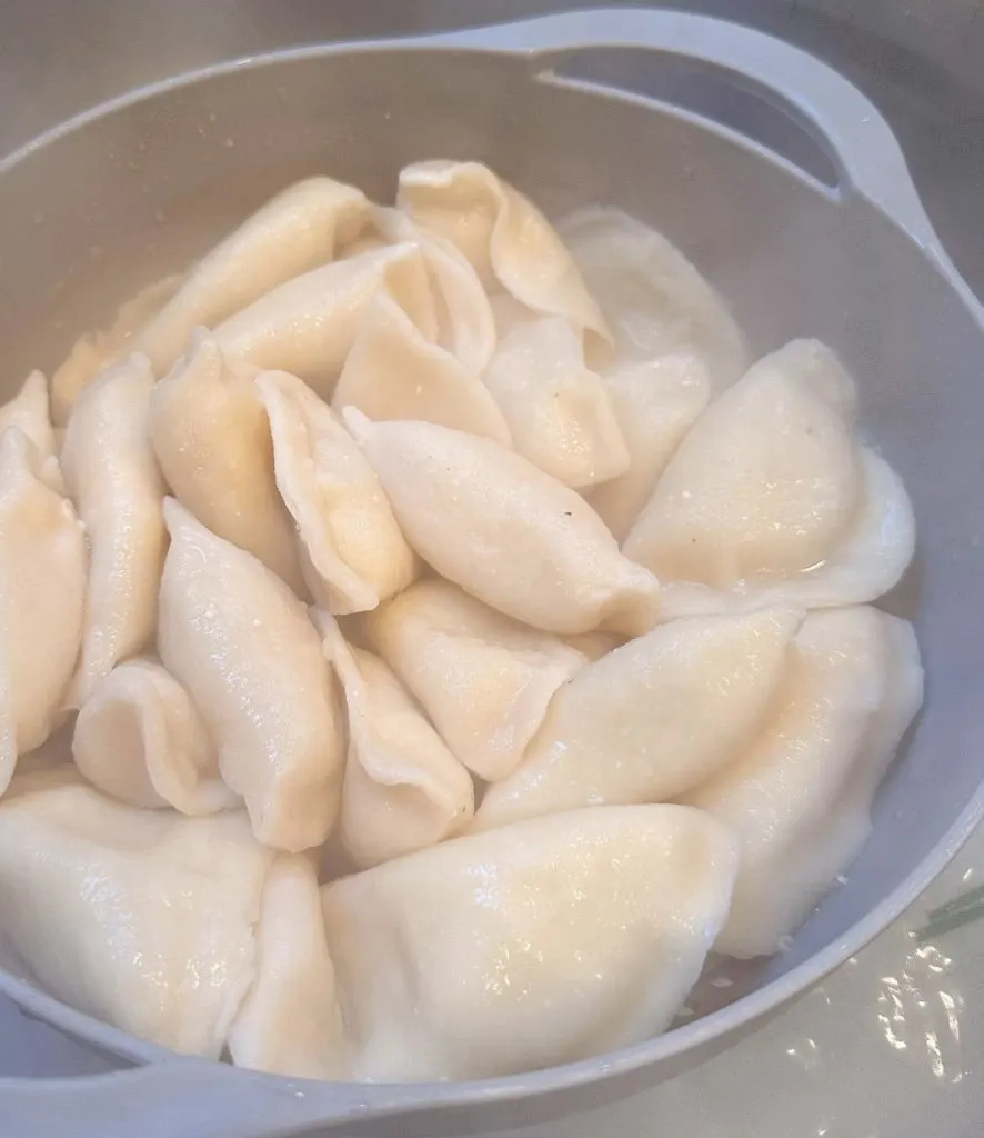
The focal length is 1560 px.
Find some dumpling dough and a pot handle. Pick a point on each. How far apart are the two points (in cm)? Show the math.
Dumpling dough: at (526, 942), depth ≈ 30.9 cm
Pot handle: at (747, 62), depth ≈ 37.1 cm
Offset across the image ≈ 20.2 cm
Depth offset = 37.1 - 30.9 = 6.2 cm
Straight-line distance = sqrt(offset across the image^2 + depth offset^2) = sqrt(20.2^2 + 6.2^2) = 21.1 cm
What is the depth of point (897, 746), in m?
0.352
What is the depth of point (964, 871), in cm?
36.6
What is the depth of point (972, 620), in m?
0.352
